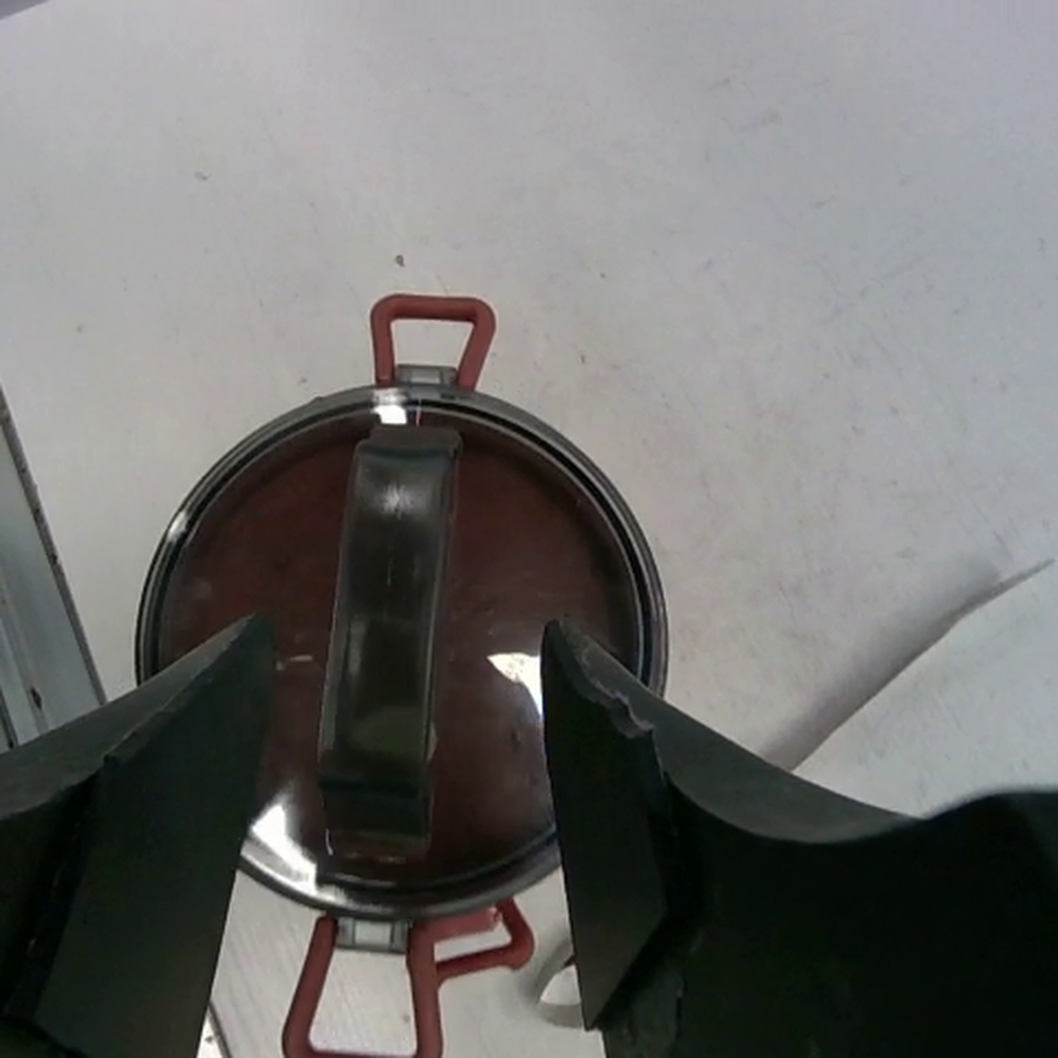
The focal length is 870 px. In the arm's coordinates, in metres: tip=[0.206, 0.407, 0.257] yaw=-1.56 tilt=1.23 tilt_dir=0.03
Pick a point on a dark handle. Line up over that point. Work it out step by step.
Dark handle: at (375, 732)
Spot straight below the gripper: (421, 684)
Gap right in the image ≈ -0.010 m
Gap up in the image ≈ -0.011 m
Image right, in the arm's axes = (cos(yaw), sin(yaw)) = (cos(-1.56), sin(-1.56)) = (0.011, -1.000)
Image up, in the arm's axes = (-sin(yaw), cos(yaw)) = (1.000, 0.011)
Move = gap right × image right + gap up × image up = -0.010 × (0.011, -1.000) + (-0.011) × (1.000, 0.011) = (-0.011, 0.010) m
New position = tip + move = (0.206, 0.407) + (-0.011, 0.010) = (0.195, 0.417) m
Length of the move = √((-0.011)² + 0.010²) = 0.015 m
Lined up before the move (within 0.02 m)? 0.015 < 0.02, so yes
